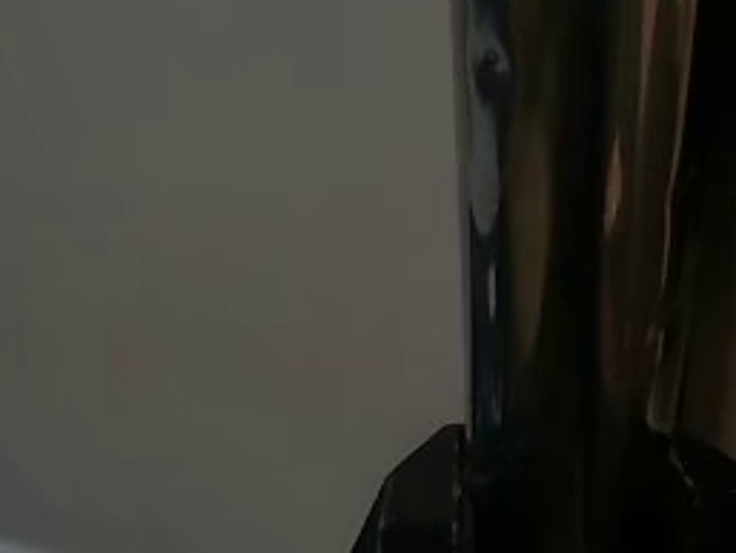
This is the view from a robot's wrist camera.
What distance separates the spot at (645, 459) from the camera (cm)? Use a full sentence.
The range from the camera to the spot at (645, 459) is 8.9cm.
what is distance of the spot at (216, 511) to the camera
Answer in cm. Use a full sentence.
The depth of the spot at (216, 511) is 80.0cm.
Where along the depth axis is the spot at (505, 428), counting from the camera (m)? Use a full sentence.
In camera coordinates, the spot at (505, 428) has a depth of 0.088m.
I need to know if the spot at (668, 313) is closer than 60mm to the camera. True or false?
false
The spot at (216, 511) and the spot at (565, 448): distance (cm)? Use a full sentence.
From the spot at (216, 511) to the spot at (565, 448) it is 73.8cm.
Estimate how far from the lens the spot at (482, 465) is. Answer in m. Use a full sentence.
The spot at (482, 465) sits 0.090m from the camera.
